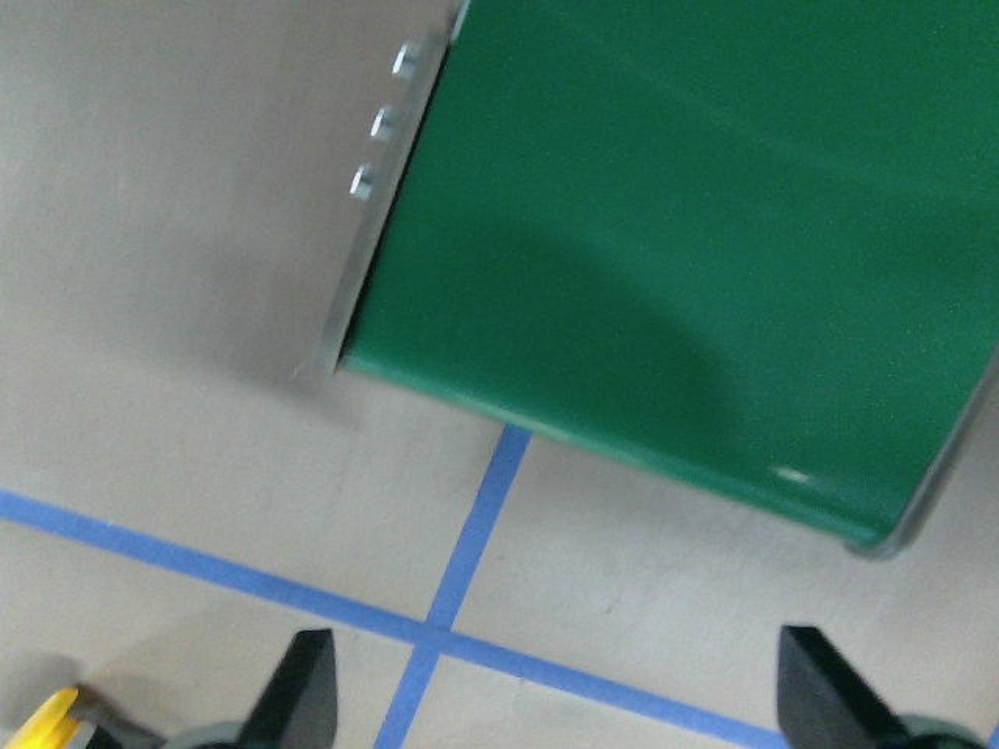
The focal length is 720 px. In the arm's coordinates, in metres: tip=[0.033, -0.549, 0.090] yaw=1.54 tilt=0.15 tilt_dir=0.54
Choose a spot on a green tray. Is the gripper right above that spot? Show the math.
Green tray: at (692, 234)
Going straight down, the gripper lands at: (516, 477)
Gap right in the picture ≈ 0.034 m
Gap up in the picture ≈ 0.086 m
Picture right, in the arm's axes = (cos(yaw), sin(yaw)) = (cos(1.54), sin(1.54)) = (0.031, 1.000)
Picture up, in the arm's axes = (-sin(yaw), cos(yaw)) = (-1.000, 0.031)
Move = gap right × picture right + gap up × picture up = 0.034 × (0.031, 1.000) + 0.086 × (-1.000, 0.031) = (-0.085, 0.037) m
New position = tip + move = (0.033, -0.549) + (-0.085, 0.037) = (-0.052, -0.512) m
Length of the move = √((-0.085)² + 0.037²) = 0.093 m
Lined up (within 0.02 m)? 0.093 ≥ 0.02, so no
